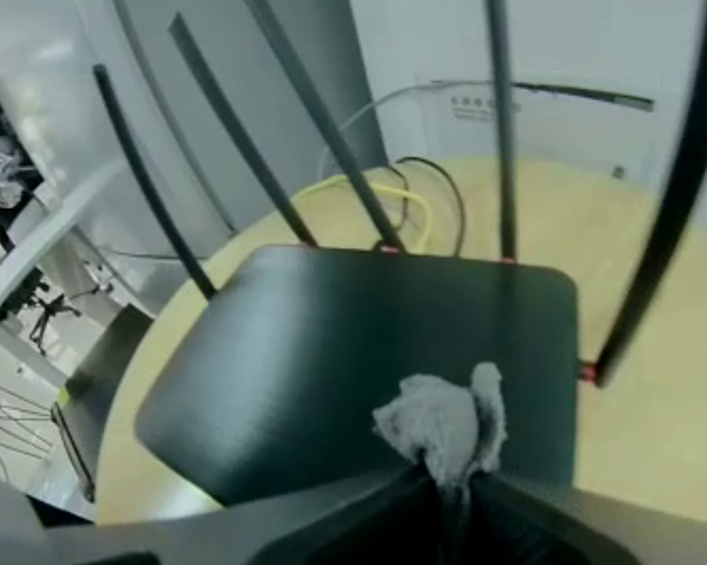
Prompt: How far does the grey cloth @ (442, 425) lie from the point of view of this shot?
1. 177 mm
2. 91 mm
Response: 2

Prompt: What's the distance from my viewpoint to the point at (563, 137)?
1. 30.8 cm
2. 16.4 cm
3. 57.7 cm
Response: 1

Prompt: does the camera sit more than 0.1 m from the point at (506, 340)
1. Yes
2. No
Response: 1

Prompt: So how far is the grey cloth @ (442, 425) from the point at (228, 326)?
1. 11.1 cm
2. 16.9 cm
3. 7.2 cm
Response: 2

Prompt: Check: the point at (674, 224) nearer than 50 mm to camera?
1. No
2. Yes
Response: 1

